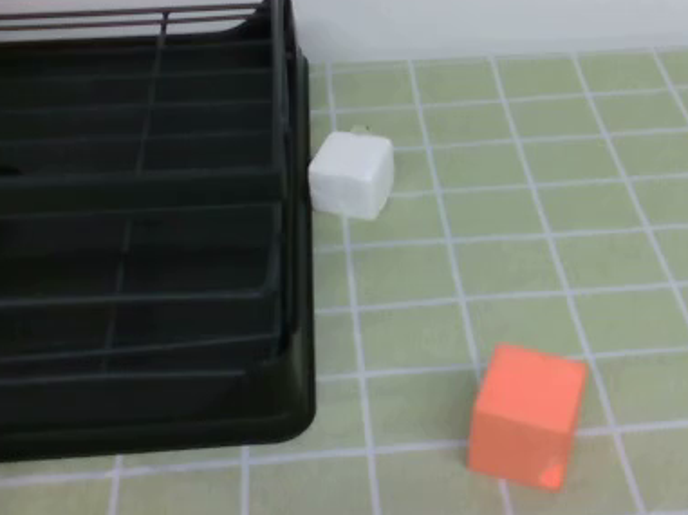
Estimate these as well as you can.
1. Is the orange cube at <528, 412>'s width bigger than 6 cm? Write 1 for yes and 0 for no.
0
2. Estimate the camera's range to the rack at <85, 293>. Measure in centimetres. Roughly is fine.
Roughly 49 cm
3. What's the depth to the orange cube at <528, 412> in centimetres? Roughly is fine.
Roughly 41 cm
4. Say the depth of the white cube at <351, 176>. Measure in centimetres. Roughly is fine.
Roughly 55 cm
